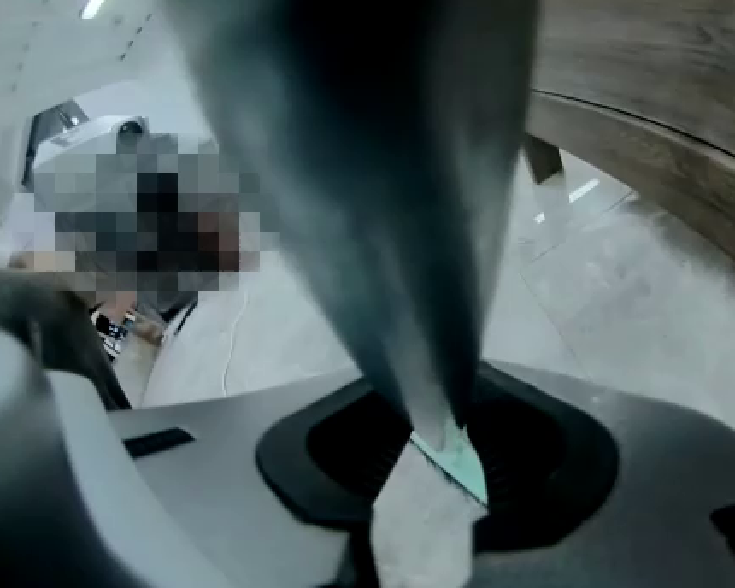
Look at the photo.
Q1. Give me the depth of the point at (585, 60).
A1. 0.098 metres

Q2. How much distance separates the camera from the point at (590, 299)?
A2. 0.259 metres

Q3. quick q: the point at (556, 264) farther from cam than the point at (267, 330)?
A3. no

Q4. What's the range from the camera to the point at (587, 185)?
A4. 0.308 metres

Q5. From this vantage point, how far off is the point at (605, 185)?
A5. 0.281 metres

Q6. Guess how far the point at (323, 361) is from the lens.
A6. 0.582 metres

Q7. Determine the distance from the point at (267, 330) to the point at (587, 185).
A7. 0.908 metres

